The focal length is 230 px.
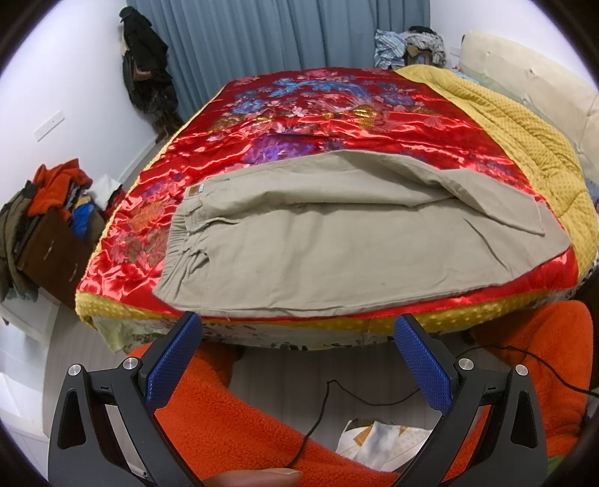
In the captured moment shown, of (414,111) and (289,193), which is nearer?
(289,193)

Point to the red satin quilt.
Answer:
[300,112]

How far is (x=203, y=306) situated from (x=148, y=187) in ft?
1.558

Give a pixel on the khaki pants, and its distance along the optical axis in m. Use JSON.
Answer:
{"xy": [318, 259], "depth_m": 0.337}

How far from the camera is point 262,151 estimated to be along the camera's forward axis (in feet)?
1.793

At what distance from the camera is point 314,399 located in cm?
62.7

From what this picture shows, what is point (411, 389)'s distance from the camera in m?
0.595

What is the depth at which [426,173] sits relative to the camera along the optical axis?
37.1 cm

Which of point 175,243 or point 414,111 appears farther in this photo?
point 414,111

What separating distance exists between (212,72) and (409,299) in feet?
8.989

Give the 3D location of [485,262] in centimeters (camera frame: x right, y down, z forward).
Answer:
(32.3, 2.4, 29.8)

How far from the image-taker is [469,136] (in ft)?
1.837

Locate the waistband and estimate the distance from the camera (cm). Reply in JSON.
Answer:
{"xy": [180, 225], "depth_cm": 40.1}

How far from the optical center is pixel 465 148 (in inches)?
20.45

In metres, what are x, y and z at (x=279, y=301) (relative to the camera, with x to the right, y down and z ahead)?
(-0.022, 0.070, 0.294)

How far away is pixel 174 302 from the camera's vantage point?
1.008 feet

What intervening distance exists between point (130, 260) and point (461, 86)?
1.554 m

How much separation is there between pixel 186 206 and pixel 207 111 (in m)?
0.830

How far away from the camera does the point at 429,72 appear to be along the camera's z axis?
1.025 meters
